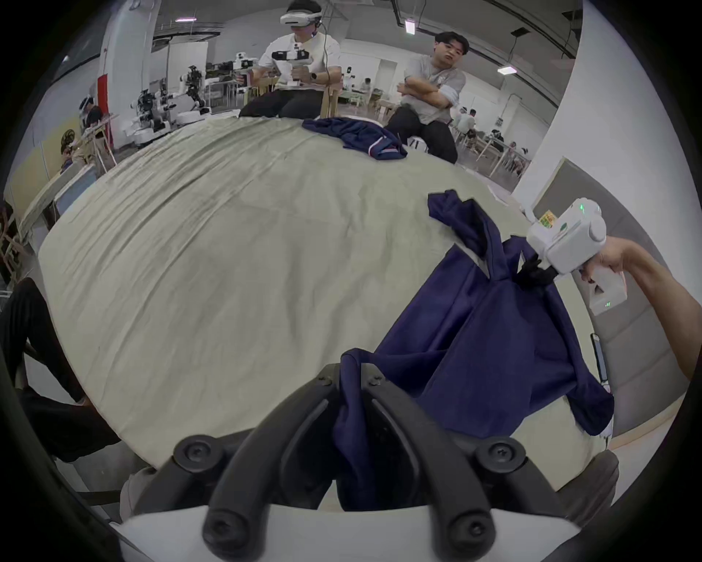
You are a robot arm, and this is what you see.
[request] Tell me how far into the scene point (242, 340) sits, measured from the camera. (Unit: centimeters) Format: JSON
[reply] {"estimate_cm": 19.0}
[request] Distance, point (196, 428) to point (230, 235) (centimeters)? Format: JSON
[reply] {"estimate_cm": 25.2}
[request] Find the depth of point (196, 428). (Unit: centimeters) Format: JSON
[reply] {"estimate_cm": 12.5}
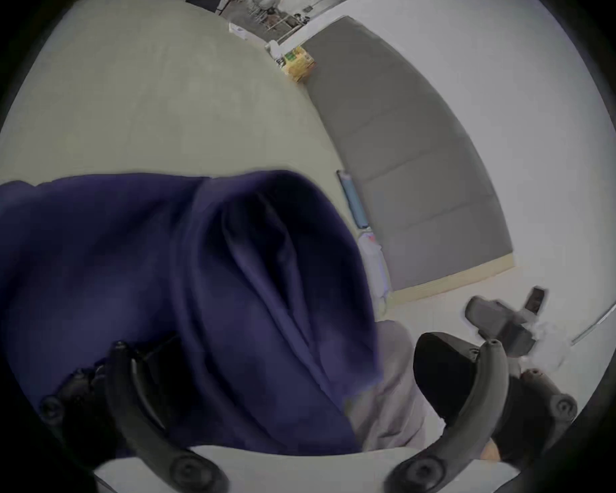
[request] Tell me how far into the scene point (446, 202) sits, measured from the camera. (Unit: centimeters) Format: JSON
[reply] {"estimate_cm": 38.5}
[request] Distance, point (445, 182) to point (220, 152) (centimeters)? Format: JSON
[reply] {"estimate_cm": 48.5}
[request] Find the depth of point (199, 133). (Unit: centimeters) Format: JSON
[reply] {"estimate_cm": 17.0}
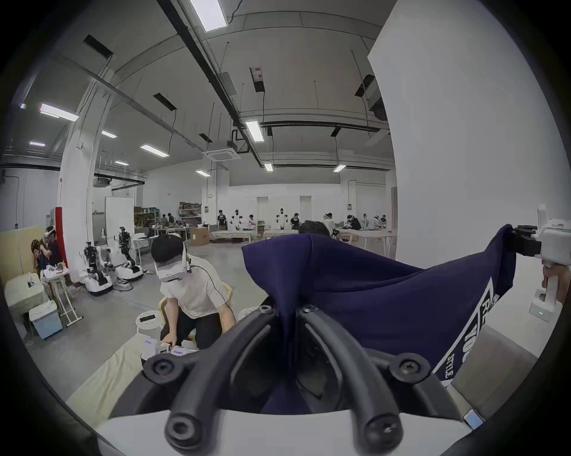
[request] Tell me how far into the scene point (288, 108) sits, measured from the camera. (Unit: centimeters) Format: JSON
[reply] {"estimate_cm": 485.1}
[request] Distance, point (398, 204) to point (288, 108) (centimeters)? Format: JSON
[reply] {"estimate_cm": 541.1}
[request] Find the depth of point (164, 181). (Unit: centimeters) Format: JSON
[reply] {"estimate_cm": 771.0}
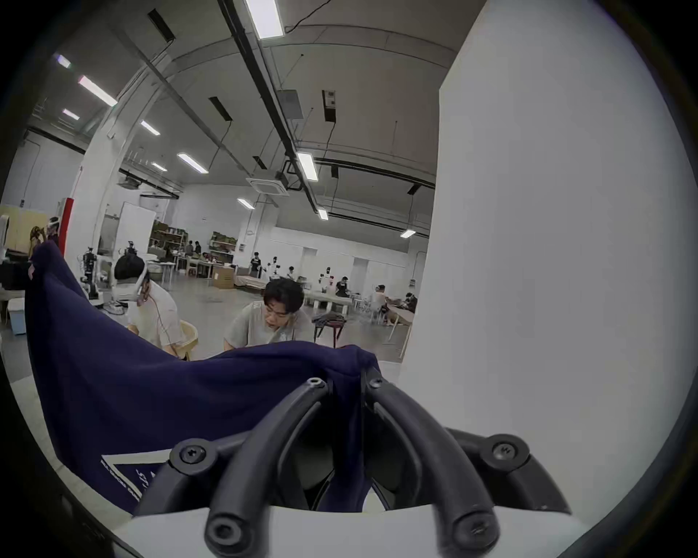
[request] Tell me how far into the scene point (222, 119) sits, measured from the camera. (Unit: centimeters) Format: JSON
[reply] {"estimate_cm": 422.0}
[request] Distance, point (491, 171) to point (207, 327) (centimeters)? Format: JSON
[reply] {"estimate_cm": 437.1}
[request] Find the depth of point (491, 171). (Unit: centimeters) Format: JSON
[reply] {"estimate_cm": 60.0}
